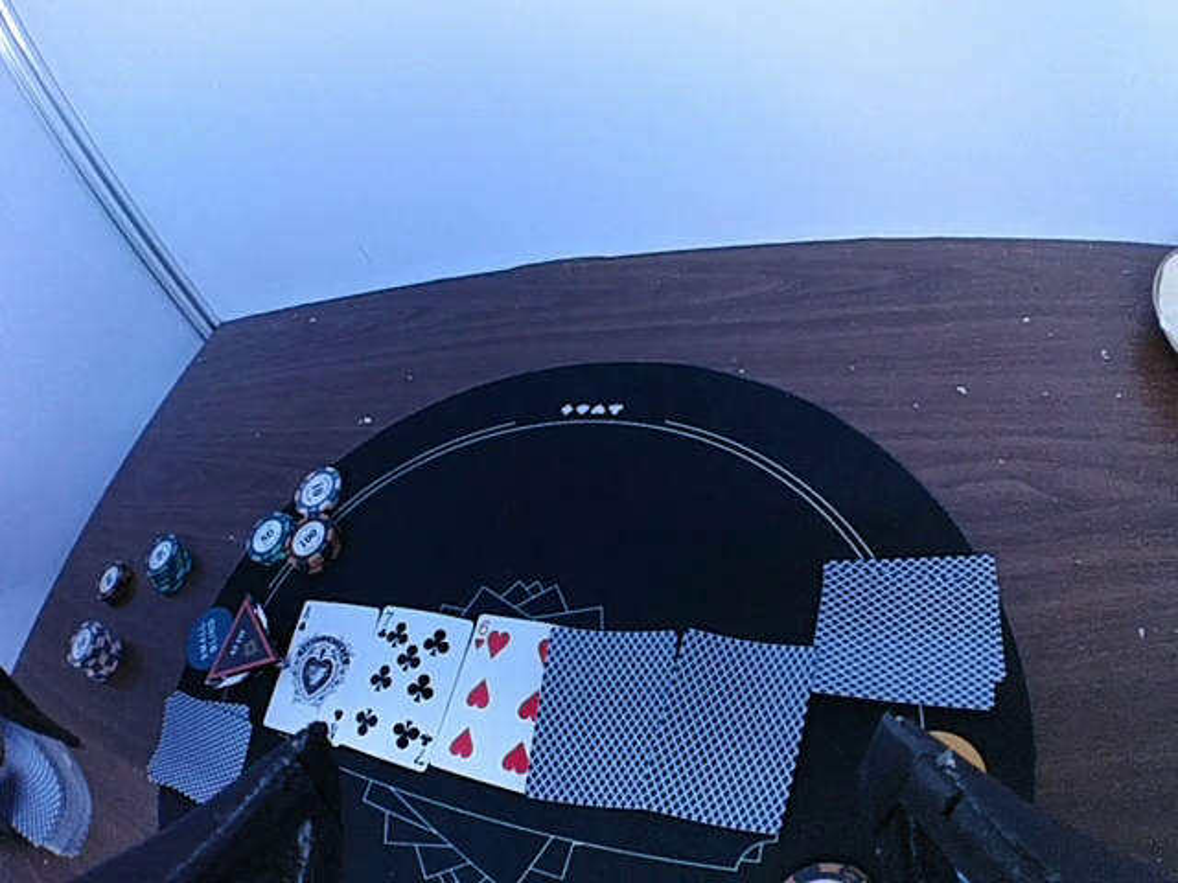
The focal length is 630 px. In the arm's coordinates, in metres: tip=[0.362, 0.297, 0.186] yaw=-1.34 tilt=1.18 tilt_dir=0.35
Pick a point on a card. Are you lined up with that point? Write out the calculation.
Card: pixel (485, 744)
Spot straight below the gripper: (728, 847)
Error right in the picture ≈ -0.109 m
Error up in the picture ≈ 0.054 m
Picture right, in the arm's axes = (cos(yaw), sin(yaw)) = (cos(-1.34), sin(-1.34)) = (0.229, -0.973)
Picture up, in the arm's axes = (-sin(yaw), cos(yaw)) = (0.973, 0.229)
Move = error right × picture right + error up × picture up = -0.109 × (0.229, -0.973) + 0.054 × (0.973, 0.229) = (0.028, 0.118) m
Goal = tip + move = (0.362, 0.297) + (0.028, 0.118) = (0.390, 0.415) m
Distance to move = √(0.028² + 0.118²) = 0.121 m
Lined up (within 0.02 m)? 0.121 ≥ 0.02, so no
